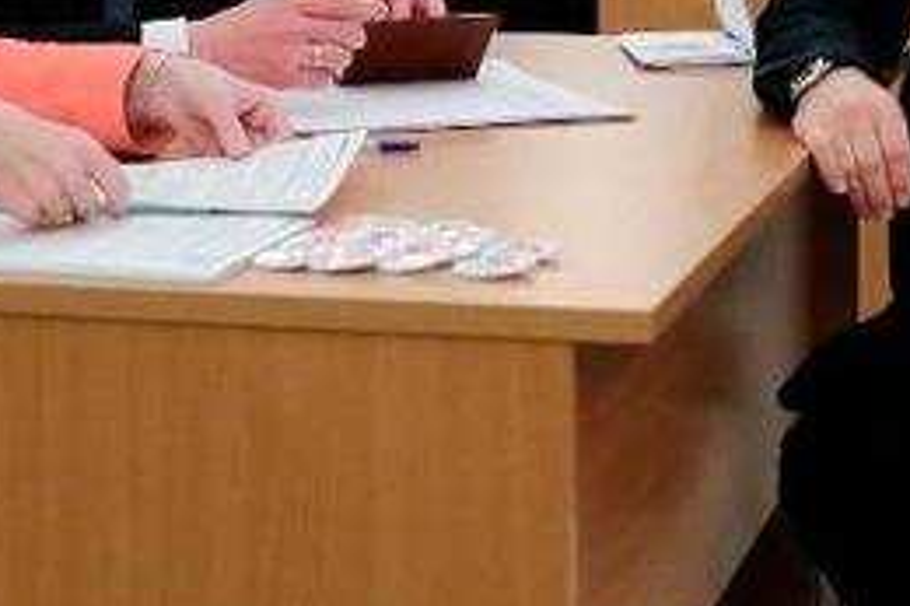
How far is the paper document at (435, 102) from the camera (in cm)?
267.4
